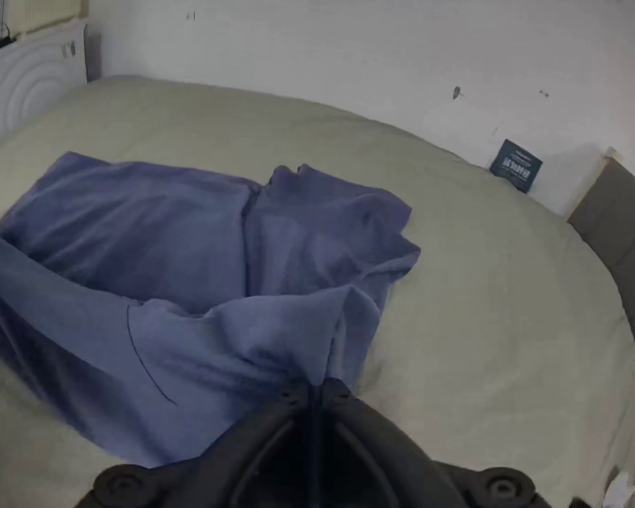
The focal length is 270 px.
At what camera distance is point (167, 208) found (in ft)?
0.844

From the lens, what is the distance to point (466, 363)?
231mm

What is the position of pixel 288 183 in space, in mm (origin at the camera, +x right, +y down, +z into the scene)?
(-37, -89, 327)

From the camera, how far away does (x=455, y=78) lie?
0.626 m

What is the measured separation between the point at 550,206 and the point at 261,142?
1.037m

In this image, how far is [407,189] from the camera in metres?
0.453

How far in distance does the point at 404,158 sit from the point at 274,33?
2.018 ft

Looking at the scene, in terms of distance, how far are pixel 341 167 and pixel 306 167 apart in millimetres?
110

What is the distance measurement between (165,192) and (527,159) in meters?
1.030

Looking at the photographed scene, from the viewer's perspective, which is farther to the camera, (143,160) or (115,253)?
(143,160)

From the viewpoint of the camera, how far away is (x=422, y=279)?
300 mm

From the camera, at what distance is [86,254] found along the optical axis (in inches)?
7.87

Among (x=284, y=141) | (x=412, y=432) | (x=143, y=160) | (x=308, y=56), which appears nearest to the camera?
(x=412, y=432)

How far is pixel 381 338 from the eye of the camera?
23.7cm

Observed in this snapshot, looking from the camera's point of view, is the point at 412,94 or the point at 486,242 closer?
the point at 486,242

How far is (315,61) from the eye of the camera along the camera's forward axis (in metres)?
0.711

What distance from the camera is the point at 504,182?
0.709 meters

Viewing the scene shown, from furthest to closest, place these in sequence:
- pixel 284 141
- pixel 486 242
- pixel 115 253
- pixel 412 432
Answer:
pixel 284 141 > pixel 486 242 > pixel 115 253 > pixel 412 432

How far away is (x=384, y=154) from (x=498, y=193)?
0.350 m

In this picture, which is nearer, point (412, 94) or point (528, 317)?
point (528, 317)

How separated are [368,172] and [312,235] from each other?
0.248 metres

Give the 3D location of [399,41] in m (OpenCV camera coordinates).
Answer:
(0.241, -0.638, 0.605)

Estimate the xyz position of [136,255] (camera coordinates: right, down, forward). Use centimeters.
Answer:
(-17.2, 0.0, 21.4)
